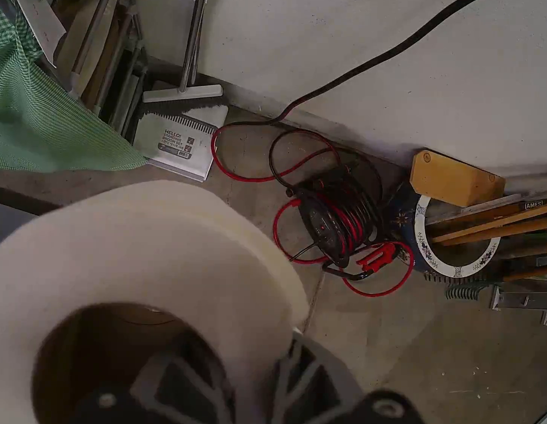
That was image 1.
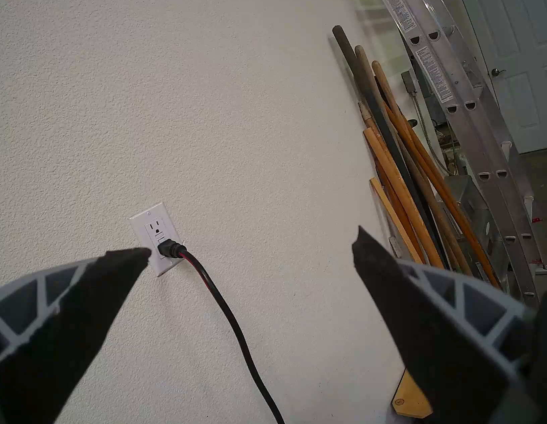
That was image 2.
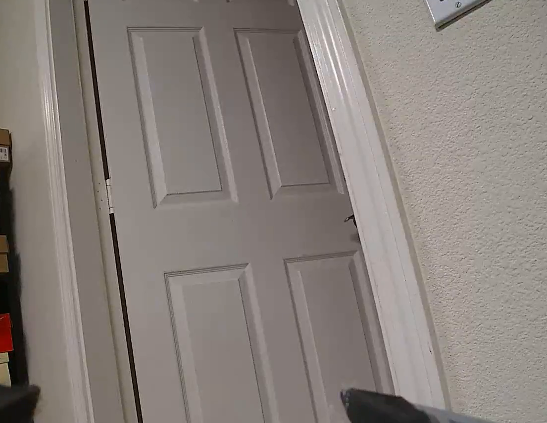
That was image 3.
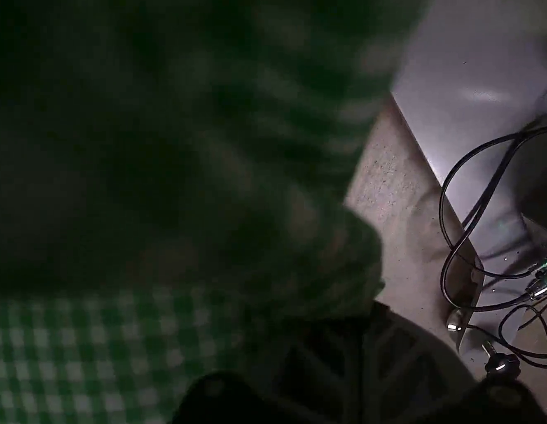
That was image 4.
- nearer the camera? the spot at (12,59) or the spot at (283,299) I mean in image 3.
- It looks like the spot at (283,299) is nearer.
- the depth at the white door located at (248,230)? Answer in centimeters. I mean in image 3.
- Around 136.9 centimetres.
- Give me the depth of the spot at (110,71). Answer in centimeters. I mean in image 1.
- I'd estimate 74.5 centimetres.
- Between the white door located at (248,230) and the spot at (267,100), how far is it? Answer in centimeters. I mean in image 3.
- They're about 43.5 centimetres apart.
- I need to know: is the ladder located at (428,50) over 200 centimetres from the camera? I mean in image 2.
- Nope
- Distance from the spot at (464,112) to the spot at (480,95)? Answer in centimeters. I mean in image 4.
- They're about 3.2 centimetres apart.
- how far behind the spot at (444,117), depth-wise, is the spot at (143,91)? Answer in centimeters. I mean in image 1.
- My estimate is 15.6 centimetres.
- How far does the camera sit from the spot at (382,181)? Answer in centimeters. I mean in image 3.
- Its depth is about 59.9 centimetres.
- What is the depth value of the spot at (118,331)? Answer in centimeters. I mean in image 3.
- Depth: 118.8 centimetres.
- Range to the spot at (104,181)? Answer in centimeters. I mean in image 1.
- I'd say 118.9 centimetres.
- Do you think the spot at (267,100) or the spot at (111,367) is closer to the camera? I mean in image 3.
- The spot at (111,367) is in front.
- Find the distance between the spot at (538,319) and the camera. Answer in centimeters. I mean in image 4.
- It's 66.4 centimetres away.
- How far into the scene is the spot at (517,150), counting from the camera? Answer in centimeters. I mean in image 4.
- The camera is 51.7 centimetres from the spot at (517,150).
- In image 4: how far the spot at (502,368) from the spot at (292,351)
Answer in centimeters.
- That's roughly 62.1 centimetres.
